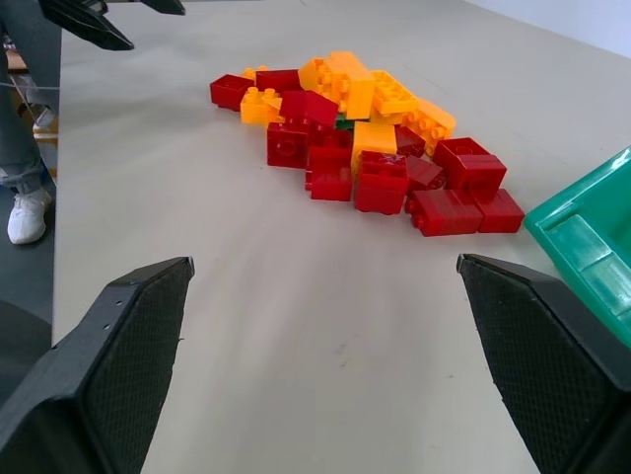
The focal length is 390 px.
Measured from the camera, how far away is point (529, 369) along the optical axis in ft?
0.24

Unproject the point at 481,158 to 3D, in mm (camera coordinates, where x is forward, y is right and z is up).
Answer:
(272, 120, 54)

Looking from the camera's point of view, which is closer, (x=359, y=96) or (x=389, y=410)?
(x=389, y=410)

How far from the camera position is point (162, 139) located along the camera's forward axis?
33.0 centimetres

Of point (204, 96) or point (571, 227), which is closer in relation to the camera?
point (571, 227)

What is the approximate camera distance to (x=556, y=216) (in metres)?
0.22

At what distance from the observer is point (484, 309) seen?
91mm

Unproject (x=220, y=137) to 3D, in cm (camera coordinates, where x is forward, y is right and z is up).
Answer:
(33.7, -7.8, 8.5)

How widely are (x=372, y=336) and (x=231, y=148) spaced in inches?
7.99

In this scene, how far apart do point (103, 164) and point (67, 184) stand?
0.104 feet

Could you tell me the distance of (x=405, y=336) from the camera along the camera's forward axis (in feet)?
0.65

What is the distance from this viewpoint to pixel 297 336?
0.20 metres

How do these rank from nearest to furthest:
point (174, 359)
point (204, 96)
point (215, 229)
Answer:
point (174, 359) → point (215, 229) → point (204, 96)

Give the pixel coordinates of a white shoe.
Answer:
(24,212)

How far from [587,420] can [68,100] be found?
1.438ft

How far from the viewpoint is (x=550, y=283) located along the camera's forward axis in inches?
2.91

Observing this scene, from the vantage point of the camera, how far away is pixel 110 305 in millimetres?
69

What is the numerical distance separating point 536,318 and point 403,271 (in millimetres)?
161
